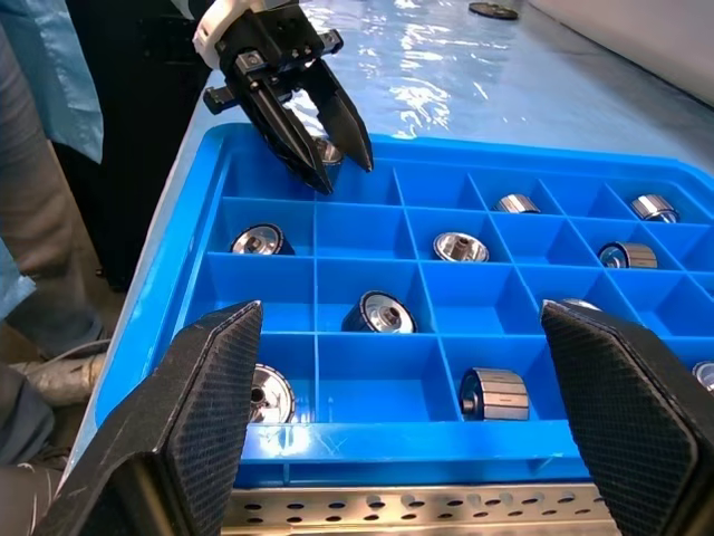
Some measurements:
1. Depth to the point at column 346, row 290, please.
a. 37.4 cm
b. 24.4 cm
b
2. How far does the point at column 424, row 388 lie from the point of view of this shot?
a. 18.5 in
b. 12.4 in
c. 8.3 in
c
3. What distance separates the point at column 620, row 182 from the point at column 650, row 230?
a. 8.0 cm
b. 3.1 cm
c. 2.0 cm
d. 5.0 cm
d
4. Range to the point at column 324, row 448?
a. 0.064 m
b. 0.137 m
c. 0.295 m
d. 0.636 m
b
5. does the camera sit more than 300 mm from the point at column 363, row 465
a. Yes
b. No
b
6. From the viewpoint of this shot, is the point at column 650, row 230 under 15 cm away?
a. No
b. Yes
a
